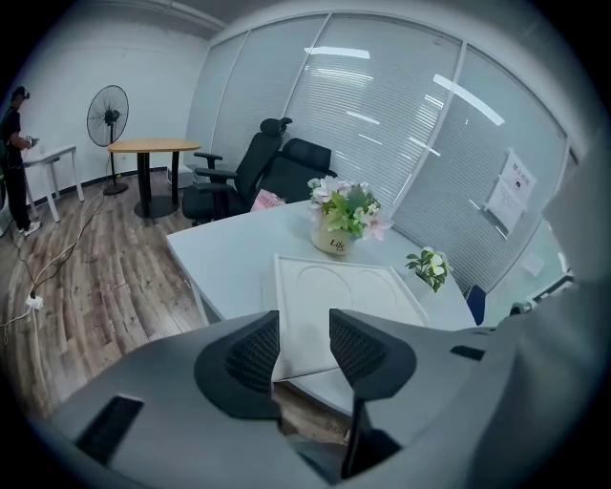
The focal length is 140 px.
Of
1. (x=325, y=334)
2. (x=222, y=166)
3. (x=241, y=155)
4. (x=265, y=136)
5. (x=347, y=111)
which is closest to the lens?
(x=325, y=334)

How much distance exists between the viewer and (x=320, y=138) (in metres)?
0.913

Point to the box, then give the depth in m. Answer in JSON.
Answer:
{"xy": [335, 296], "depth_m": 0.179}

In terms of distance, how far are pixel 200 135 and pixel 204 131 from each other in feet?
0.547

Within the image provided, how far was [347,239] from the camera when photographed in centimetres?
36.0

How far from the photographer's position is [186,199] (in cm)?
81.6

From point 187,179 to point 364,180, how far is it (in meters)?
2.402

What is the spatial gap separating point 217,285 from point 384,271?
0.993ft

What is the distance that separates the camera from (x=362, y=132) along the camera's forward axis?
2.543 ft

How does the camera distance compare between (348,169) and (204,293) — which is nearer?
(204,293)

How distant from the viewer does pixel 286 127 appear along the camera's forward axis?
947mm

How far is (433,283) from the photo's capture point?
302 mm

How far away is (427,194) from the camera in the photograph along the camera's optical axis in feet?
2.410

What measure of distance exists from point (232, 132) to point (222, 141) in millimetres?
218

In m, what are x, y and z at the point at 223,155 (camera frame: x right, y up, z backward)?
(-0.985, 1.070, -1.460)

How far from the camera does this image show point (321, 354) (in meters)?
0.115

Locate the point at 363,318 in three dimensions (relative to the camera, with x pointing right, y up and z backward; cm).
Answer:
(3.5, -4.5, -7.8)
